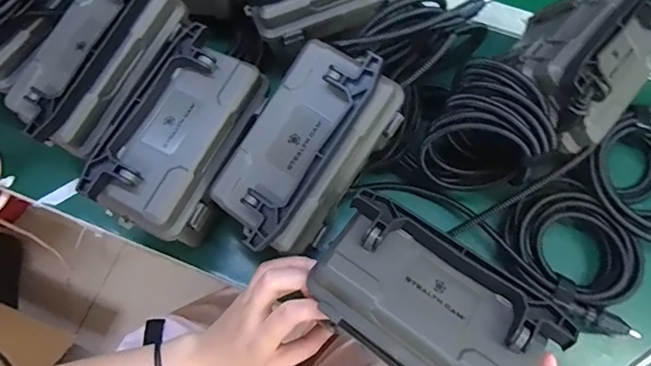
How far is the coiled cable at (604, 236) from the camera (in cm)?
47.7
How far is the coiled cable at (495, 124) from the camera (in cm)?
47.1
